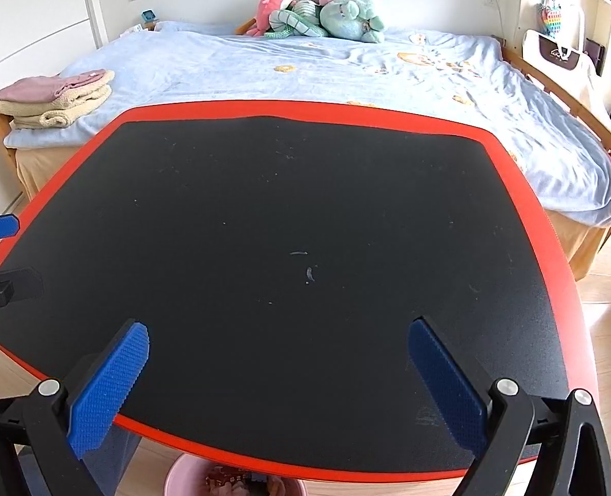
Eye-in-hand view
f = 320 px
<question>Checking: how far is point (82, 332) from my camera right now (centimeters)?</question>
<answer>22.4 centimeters.</answer>
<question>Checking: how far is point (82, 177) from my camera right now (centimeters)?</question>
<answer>37.9 centimeters.</answer>
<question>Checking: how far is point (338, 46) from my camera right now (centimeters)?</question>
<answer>102.0 centimeters.</answer>
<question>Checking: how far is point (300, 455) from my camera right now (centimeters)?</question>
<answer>17.6 centimeters.</answer>
